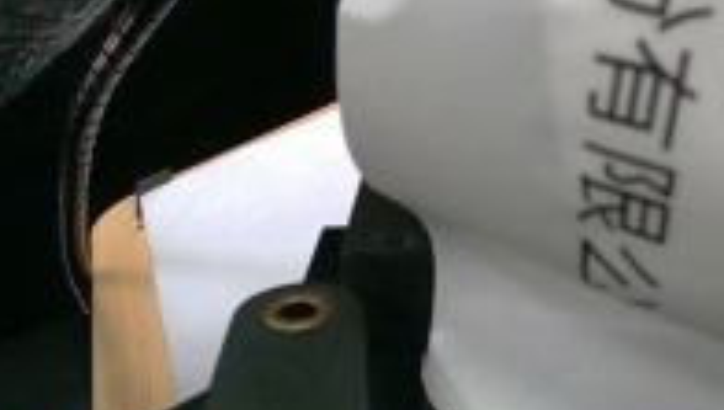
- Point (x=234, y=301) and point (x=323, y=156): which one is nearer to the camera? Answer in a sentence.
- Depth-wise, of point (x=234, y=301) and point (x=323, y=156), the nearer is point (x=234, y=301).
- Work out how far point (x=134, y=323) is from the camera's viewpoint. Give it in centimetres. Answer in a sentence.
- In camera coordinates, point (x=134, y=323) has a depth of 36.5 centimetres.
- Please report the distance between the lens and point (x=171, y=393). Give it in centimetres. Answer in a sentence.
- The range from the camera to point (x=171, y=393) is 30.5 centimetres.
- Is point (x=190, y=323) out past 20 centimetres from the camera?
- yes
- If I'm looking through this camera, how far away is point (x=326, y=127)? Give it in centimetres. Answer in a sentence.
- The range from the camera to point (x=326, y=127) is 41.4 centimetres.
